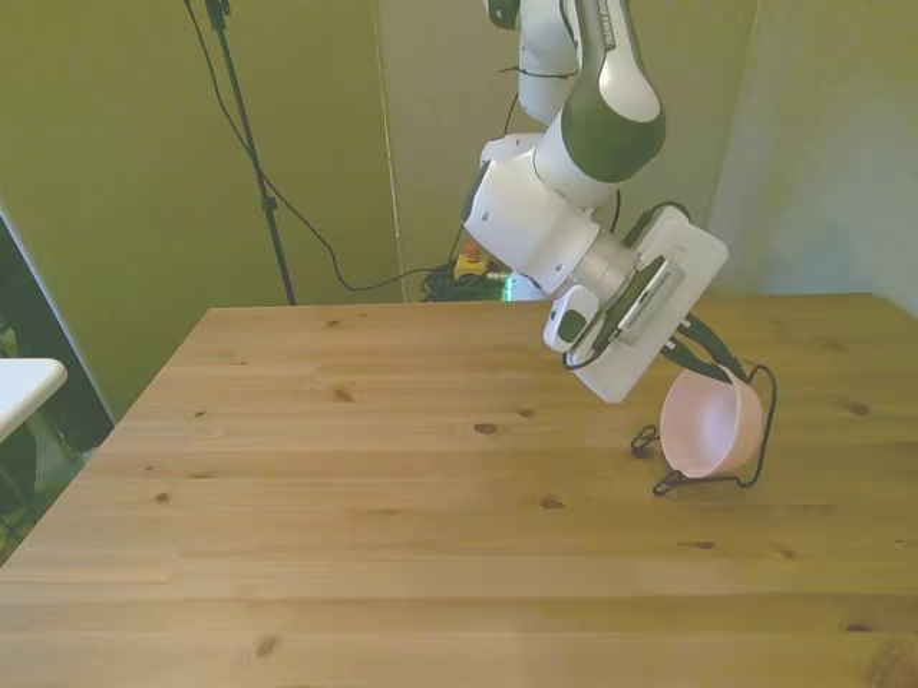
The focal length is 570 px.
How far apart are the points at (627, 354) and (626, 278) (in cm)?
8.1
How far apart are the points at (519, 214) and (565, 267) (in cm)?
6.7
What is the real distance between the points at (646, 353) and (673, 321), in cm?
4.2
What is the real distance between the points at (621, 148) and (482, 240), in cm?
15.3
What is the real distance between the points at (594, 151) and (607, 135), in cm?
1.7
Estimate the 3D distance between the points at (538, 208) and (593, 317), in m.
0.119
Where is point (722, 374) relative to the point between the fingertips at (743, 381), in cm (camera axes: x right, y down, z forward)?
-2.8, -0.8, -1.1
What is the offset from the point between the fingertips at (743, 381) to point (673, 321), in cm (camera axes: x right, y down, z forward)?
-8.3, -6.2, -2.3
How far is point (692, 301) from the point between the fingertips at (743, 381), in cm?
10.8
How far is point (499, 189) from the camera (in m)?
0.545
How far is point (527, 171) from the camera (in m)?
0.590
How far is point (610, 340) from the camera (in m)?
0.581
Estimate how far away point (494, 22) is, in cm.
83.5
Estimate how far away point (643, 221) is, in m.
0.580
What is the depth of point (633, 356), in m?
0.580
